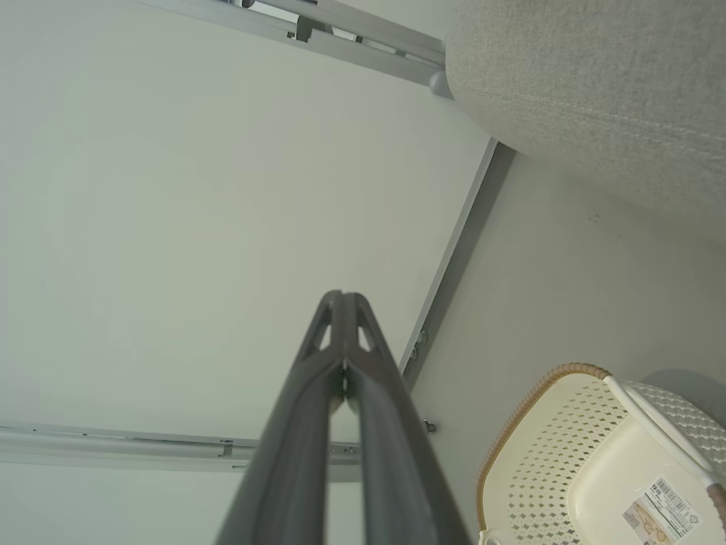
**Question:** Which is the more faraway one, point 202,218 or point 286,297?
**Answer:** point 286,297

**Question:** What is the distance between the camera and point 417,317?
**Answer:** 92.5 cm

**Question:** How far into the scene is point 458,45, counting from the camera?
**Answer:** 37.3 cm

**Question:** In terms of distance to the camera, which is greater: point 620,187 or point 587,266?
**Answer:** point 587,266

